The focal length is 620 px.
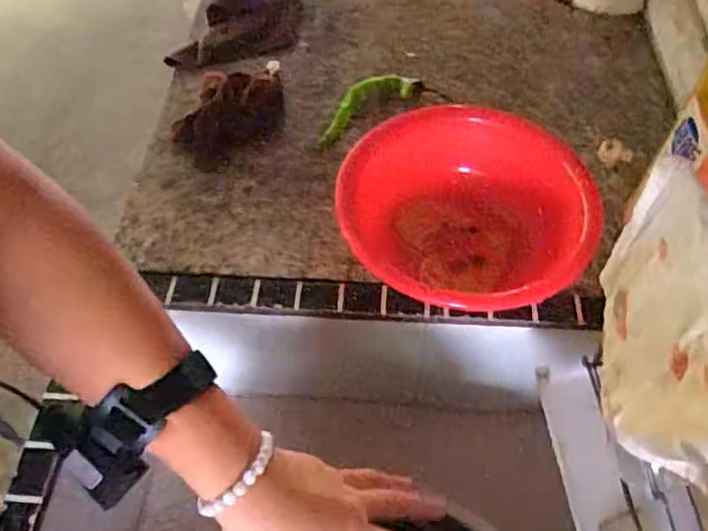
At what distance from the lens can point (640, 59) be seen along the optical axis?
75.3 centimetres

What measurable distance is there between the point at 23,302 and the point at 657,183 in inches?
13.33

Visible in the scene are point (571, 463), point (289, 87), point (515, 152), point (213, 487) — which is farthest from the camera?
point (289, 87)

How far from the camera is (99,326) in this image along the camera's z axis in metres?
0.342

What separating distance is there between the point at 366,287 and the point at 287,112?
0.794 feet

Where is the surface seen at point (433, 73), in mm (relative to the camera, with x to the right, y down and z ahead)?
(100, -240, 776)

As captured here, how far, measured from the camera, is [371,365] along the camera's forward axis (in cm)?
65.1

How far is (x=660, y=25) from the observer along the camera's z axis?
0.767 meters

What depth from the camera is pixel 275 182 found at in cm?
66.8

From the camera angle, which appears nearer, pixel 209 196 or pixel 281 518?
pixel 281 518

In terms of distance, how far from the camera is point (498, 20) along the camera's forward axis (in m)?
0.800

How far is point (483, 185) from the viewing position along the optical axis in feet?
2.067

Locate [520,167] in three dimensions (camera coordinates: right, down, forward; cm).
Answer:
(16.7, -9.8, 62.1)

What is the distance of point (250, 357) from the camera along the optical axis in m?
0.644

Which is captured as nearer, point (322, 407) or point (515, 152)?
point (515, 152)

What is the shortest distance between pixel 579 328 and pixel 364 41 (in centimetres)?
45.5

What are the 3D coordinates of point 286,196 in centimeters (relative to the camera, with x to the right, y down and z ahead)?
(-7.2, -7.3, 65.7)

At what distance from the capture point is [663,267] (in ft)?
1.072

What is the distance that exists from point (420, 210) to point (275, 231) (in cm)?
14.9

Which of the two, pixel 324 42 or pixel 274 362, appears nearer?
pixel 274 362

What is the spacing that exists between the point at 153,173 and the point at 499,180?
365 mm

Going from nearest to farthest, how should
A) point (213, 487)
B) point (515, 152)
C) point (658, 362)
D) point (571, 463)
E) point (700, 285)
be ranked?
point (700, 285)
point (658, 362)
point (213, 487)
point (571, 463)
point (515, 152)

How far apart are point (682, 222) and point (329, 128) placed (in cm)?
45.9
